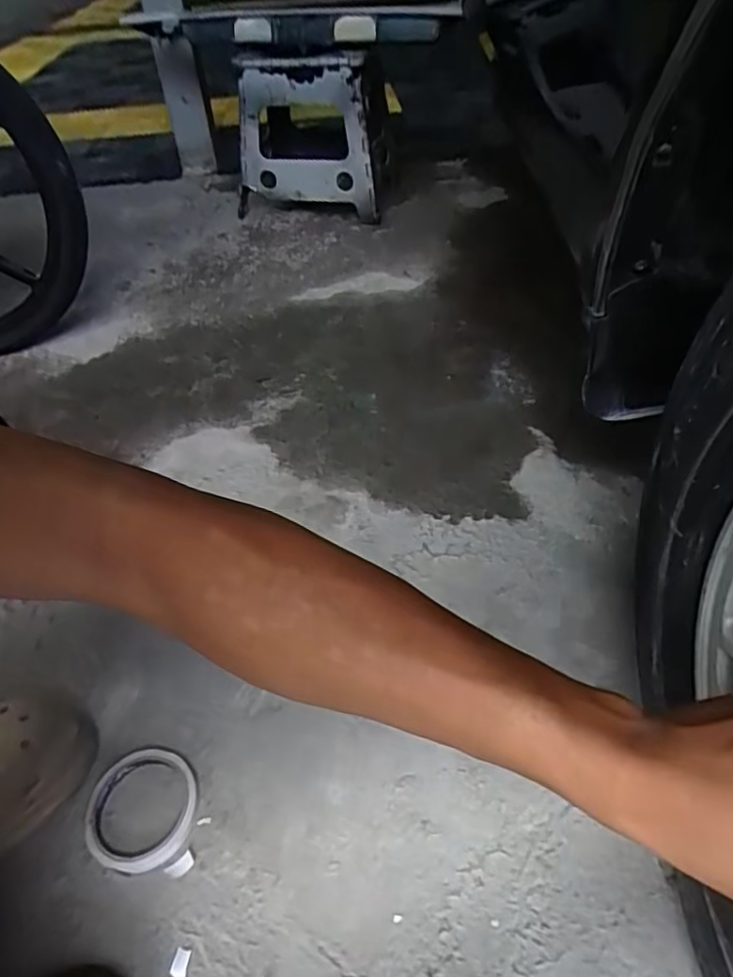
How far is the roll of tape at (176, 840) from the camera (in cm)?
50.4
